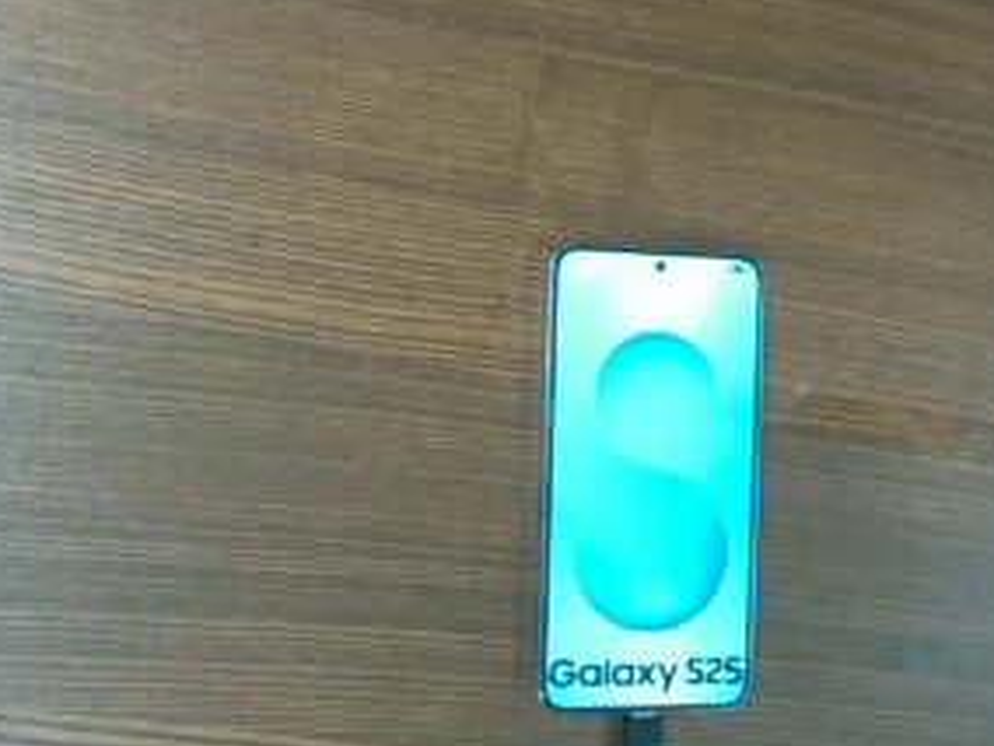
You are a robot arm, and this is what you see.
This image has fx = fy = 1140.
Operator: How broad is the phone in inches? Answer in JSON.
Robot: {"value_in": 2.7}
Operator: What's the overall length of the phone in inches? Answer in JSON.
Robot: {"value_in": 5.6}
